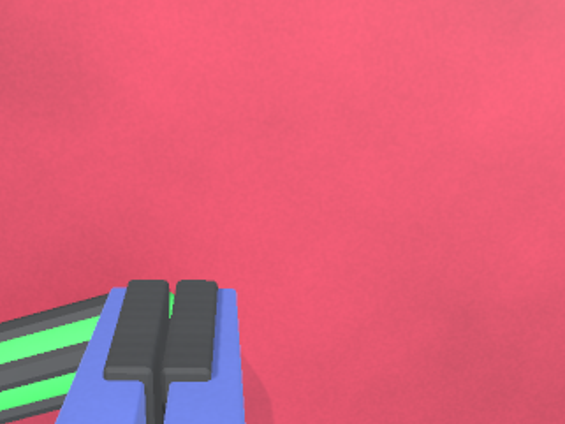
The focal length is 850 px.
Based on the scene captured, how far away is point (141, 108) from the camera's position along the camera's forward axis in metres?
0.141

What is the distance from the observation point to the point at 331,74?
0.459 feet

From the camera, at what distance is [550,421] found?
169 millimetres

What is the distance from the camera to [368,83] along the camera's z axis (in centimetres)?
14.1
